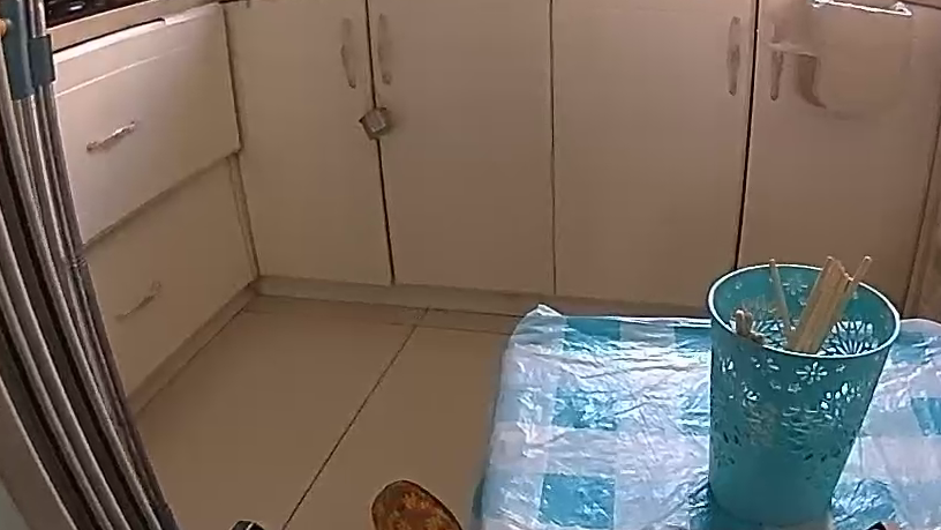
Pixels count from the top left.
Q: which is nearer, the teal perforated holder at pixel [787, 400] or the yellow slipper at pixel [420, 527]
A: teal perforated holder
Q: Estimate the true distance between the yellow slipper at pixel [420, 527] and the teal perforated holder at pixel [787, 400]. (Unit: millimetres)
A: 643
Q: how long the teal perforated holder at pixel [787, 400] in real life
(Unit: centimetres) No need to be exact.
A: 20
